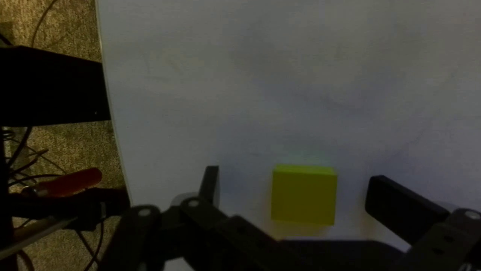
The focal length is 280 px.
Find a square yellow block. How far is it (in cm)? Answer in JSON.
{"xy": [304, 183], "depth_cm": 14.2}
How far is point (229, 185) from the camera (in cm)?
16.5
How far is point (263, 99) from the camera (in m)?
0.155
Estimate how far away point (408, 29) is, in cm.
13.8
